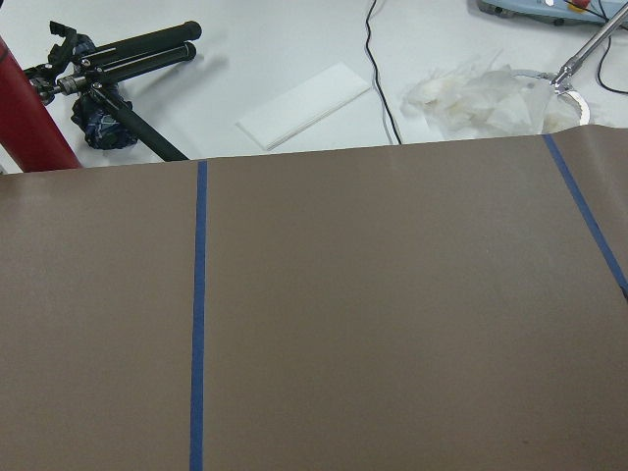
**Question:** Which has the larger depth value, the spot at (164,94) or the spot at (227,164)?
**Answer:** spot at (164,94)

**Question:** From where this photo was taken, how far away is the spot at (549,349), in cm?
**Answer:** 40.2

**Question:** Check whether the distance from the camera to the spot at (588,383) is below 20 centimetres.
**Answer:** No

**Question:** Measure the straight-line distance from the spot at (227,164) to the spot at (588,383). (Unit: cm)
**Answer:** 40.6

**Question:** Does the spot at (531,163) appear closer to the camera than the spot at (271,266) in this picture?
**Answer:** No

